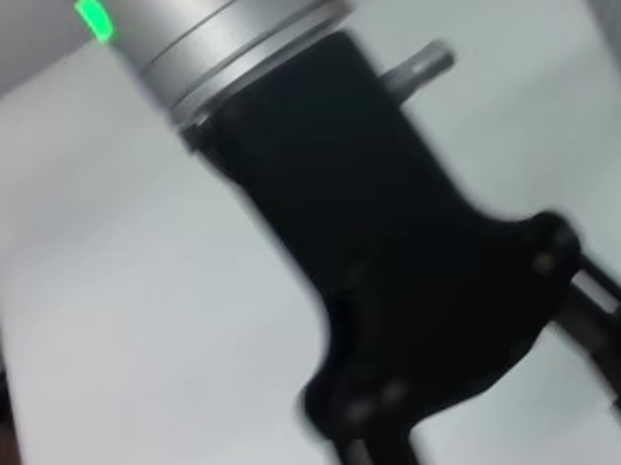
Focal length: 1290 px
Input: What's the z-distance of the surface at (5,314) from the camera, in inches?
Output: Around 26.7 inches.
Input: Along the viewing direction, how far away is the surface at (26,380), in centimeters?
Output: Around 62.9 centimeters.
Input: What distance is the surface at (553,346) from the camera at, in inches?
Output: Around 18.8 inches.
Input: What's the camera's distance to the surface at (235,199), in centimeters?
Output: Around 64.4 centimeters.
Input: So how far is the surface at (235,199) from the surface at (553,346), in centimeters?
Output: Around 21.8 centimeters.
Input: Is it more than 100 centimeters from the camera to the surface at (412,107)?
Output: No.
